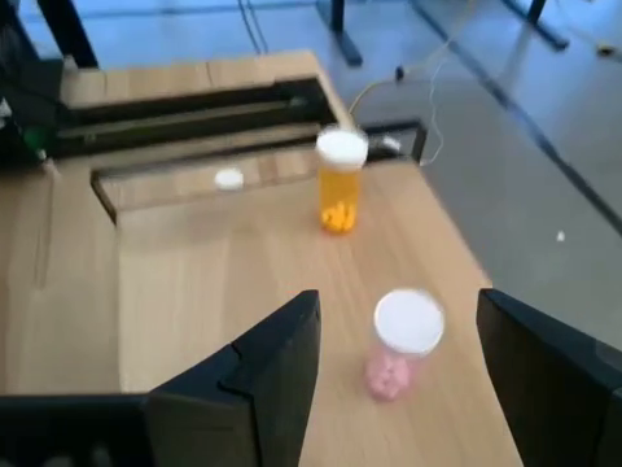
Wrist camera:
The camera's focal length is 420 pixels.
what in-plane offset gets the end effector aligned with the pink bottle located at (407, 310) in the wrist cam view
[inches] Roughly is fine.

right by 0 inches, down by 1 inch

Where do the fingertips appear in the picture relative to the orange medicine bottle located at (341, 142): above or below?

below

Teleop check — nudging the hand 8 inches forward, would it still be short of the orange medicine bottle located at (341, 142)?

no

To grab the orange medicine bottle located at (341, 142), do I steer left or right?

left

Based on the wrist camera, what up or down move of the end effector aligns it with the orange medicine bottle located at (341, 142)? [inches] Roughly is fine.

up by 1 inch

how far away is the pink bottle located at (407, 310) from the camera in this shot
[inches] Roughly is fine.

6 inches

